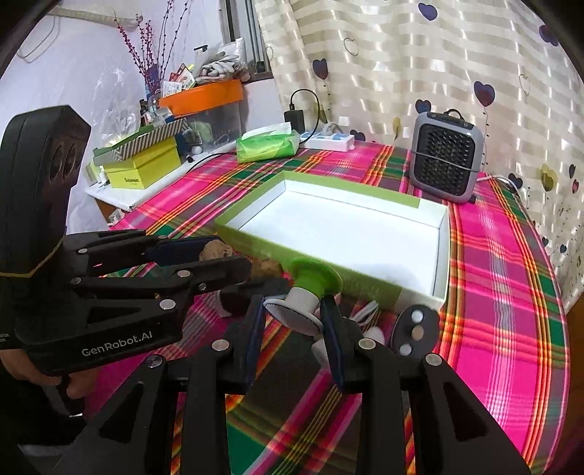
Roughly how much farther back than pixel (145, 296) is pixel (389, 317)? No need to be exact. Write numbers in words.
eight centimetres
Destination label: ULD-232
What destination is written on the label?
The destination on the label is ULD-232.
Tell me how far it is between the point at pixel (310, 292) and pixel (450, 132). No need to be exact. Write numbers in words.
thirty-one centimetres
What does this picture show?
It shows black gripper parts in front of a plaid-covered table with a green-sided white box and various small items on it.
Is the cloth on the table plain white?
No, it's a colourful plaid.
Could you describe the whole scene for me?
A table covered in a bright plaid cloth holds a shallow white box with green sides, a grey speaker-like device and several small objects. Black gripper parts reach in from the left and bottom of the view. Behind the table are a pale curtain decorated with hearts and a shelf with a yellow box and an orange-topped container.
